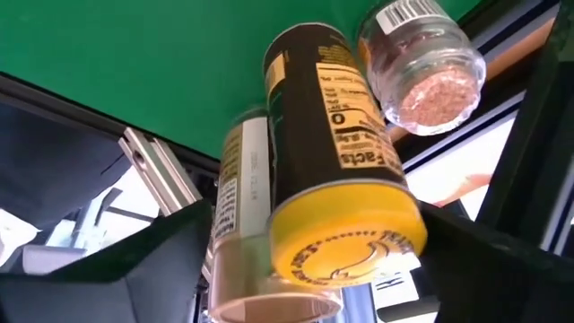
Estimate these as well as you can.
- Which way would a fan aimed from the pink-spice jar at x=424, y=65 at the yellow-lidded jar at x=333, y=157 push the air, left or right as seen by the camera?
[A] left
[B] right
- A
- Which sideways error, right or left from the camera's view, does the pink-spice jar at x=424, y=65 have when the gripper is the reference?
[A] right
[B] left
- A
